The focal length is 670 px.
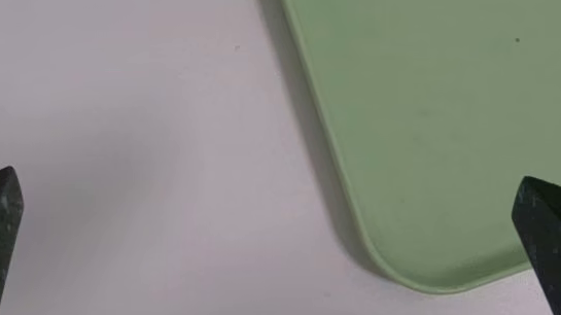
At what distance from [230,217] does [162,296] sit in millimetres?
42

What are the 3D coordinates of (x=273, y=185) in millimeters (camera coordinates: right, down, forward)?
(-3, 12, 269)

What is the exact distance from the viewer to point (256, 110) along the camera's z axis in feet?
0.886

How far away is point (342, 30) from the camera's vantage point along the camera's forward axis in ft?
0.899

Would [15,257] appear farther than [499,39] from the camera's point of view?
No

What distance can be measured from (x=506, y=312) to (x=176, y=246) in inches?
5.45

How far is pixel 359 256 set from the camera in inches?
10.71

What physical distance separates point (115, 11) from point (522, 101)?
0.550 feet

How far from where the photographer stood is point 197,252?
263 millimetres

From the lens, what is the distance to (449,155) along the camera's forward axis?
0.908ft

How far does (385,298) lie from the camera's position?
272 mm

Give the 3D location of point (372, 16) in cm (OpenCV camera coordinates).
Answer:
(3.6, -5.5, 27.6)

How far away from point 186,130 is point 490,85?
0.407 ft

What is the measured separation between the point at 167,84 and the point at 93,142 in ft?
0.123

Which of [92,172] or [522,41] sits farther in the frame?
[522,41]

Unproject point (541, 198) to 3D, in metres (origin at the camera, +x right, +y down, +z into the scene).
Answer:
(0.044, 0.007, 0.117)

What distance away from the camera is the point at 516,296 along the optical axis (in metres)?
0.279

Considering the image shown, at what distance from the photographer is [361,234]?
265mm

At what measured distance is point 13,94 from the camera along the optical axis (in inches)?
10.12

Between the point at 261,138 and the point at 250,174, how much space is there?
0.015 meters
